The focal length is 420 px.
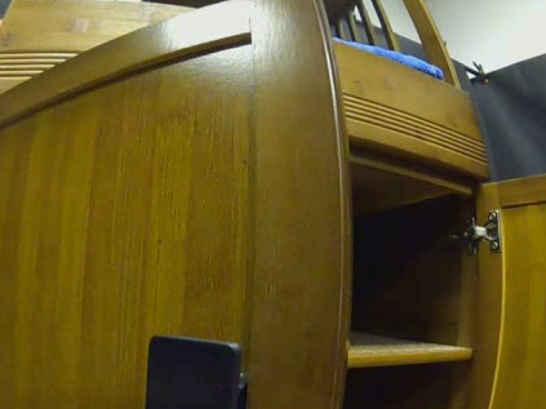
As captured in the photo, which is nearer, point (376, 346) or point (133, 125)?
point (133, 125)

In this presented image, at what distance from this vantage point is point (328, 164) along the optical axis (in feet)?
0.444

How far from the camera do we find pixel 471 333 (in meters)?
0.441

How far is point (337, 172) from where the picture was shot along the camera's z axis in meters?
0.133

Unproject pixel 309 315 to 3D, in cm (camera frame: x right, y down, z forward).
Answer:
(1.2, 3.8, 12.3)

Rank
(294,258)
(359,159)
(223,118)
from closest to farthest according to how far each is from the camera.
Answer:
(294,258) → (223,118) → (359,159)

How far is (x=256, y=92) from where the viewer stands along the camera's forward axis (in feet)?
0.522

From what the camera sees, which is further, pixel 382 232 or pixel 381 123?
pixel 382 232

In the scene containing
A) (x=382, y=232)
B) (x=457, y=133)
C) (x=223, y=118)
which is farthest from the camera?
(x=382, y=232)

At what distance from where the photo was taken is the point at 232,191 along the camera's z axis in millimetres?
155

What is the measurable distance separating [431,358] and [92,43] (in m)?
0.497

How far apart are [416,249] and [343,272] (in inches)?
19.17

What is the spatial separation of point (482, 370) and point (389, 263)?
9.79 inches

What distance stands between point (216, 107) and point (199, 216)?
0.053 m

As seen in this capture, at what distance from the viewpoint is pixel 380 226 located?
2.177 feet

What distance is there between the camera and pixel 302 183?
0.452ft

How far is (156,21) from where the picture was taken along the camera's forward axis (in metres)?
0.363

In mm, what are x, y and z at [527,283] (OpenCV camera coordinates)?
(289, 74, 393)

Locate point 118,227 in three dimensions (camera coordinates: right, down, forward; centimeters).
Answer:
(-6.6, 1.0, 16.8)

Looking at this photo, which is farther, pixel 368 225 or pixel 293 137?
pixel 368 225

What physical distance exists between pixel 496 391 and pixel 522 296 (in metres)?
0.125

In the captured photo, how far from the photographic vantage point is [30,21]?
31.4 centimetres

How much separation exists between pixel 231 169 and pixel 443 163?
36.5cm
